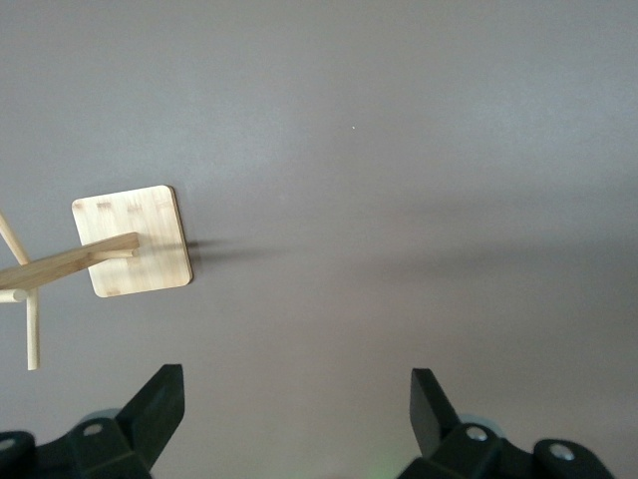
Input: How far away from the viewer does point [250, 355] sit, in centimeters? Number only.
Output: 64.7
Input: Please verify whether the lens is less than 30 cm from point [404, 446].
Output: No
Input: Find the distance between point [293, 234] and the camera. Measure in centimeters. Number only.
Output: 60.7
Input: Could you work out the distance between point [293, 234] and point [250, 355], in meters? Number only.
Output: 0.220
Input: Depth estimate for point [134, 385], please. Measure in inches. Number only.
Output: 26.1
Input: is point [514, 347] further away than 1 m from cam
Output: No
